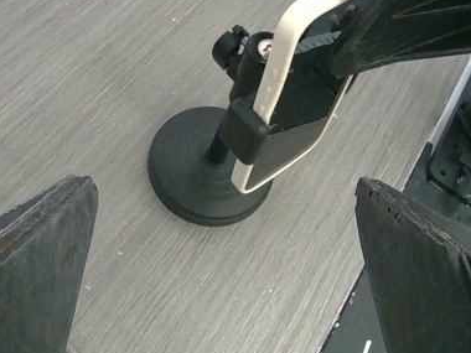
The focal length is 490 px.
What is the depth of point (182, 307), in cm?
37.3
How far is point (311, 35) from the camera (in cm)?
21.7
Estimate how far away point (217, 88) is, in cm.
48.0
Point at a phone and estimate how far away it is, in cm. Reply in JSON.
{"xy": [296, 104], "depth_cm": 24.7}
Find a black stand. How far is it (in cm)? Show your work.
Position in the image: (191, 164)
Edge pixels: (170, 119), (234, 223)
Span in the image = sqrt((234 - 170)^2 + (223 - 119)^2) = 122 px
Real span ≈ 10.8 cm
Depth = focal length * real span / span in the image = 490 * 10.8 / 122 = 43.4 cm
